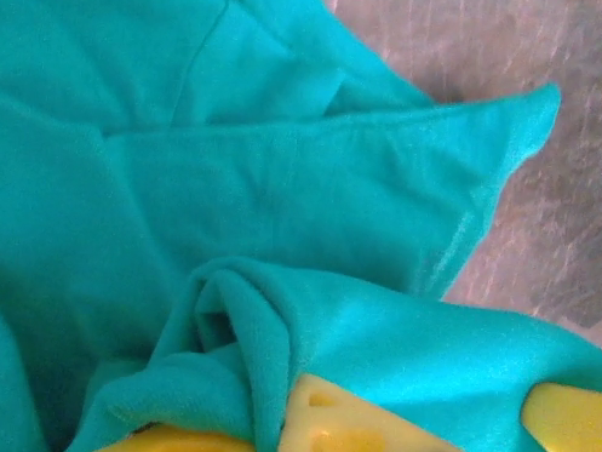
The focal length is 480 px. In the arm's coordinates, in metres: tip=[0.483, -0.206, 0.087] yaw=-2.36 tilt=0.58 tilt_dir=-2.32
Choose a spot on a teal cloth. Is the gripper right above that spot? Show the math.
Teal cloth: at (167, 201)
Going straight down, the gripper lands at: (163, 286)
Offset right in the image ≈ 0.006 m
Offset up in the image ≈ 0.023 m
Image right, in the arm's axes = (cos(yaw), sin(yaw)) = (cos(-2.36), sin(-2.36)) = (-0.710, -0.704)
Image up, in the arm's axes = (-sin(yaw), cos(yaw)) = (0.704, -0.710)
Move = offset right × image right + offset up × image up = 0.006 × (-0.710, -0.704) + 0.023 × (0.704, -0.710) = (0.012, -0.021) m
New position = tip + move = (0.483, -0.206) + (0.012, -0.021) = (0.495, -0.227) m
Distance to move = √(0.012² + (-0.021)²) = 0.024 m
Lined up (within 0.02 m)? 0.024 ≥ 0.02, so no
